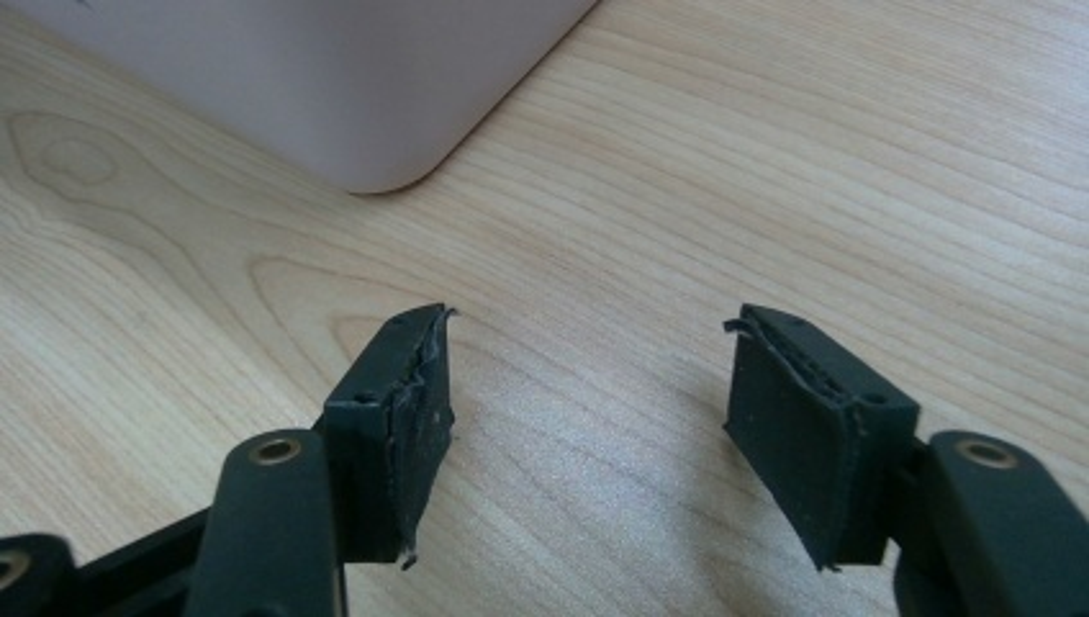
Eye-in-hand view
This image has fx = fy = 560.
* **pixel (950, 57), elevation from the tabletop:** 0mm
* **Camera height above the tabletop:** 110mm
